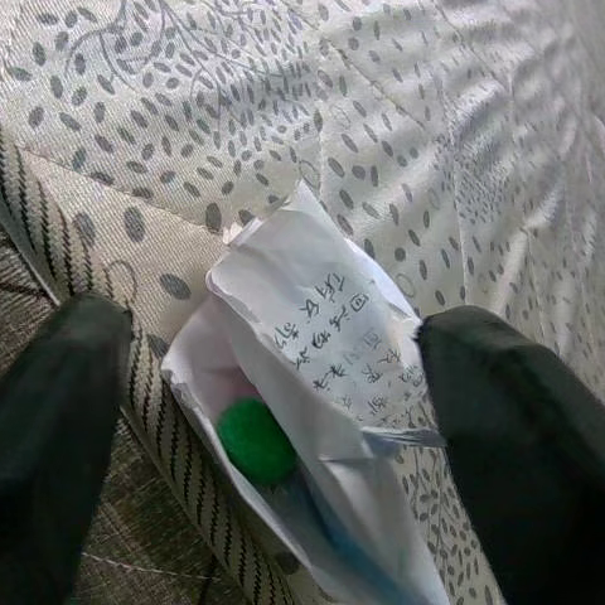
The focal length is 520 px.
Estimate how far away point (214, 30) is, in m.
0.140
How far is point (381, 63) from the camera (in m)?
0.198
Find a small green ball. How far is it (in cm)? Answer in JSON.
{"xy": [255, 439], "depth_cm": 10.2}
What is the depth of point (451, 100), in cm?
24.0
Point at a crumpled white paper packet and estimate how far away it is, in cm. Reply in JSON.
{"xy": [314, 378], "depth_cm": 10.3}
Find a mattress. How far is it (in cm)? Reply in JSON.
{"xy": [432, 139], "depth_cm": 21.4}
